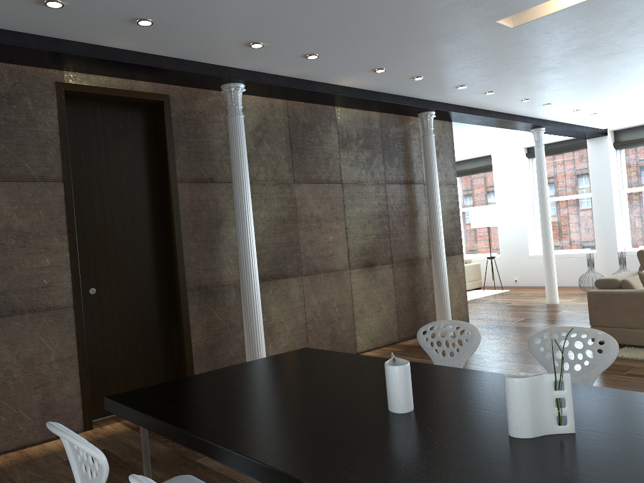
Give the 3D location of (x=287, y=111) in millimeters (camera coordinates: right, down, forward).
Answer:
(-376, -1406, 6010)

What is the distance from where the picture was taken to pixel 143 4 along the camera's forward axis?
3.64m

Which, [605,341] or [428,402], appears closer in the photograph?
[428,402]

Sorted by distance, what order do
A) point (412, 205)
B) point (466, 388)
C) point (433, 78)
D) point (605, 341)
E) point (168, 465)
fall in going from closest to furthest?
point (466, 388) < point (605, 341) < point (168, 465) < point (433, 78) < point (412, 205)

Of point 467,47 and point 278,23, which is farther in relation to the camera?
point 467,47

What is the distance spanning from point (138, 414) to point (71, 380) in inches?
99.4

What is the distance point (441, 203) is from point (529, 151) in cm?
537

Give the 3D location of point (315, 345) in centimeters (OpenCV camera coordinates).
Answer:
(-7, 114, 609)

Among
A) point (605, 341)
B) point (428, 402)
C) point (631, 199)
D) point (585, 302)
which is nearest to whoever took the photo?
point (428, 402)

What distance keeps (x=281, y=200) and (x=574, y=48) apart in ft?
10.6

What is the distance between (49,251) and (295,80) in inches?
109

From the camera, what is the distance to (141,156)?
16.9 ft

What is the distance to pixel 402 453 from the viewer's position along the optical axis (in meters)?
1.58

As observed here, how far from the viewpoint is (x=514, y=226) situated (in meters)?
12.1

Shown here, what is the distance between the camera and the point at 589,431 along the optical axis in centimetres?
162

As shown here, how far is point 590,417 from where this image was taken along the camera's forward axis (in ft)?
5.71

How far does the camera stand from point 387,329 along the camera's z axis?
6.85 m

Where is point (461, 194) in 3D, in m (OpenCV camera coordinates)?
(3.39, -1.14, 13.53)

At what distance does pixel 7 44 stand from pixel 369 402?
353 cm

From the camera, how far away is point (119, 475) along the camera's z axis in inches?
138

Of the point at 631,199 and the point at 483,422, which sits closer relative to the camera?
the point at 483,422

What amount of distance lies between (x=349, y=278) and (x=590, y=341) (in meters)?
2.74

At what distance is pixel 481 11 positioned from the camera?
167 inches
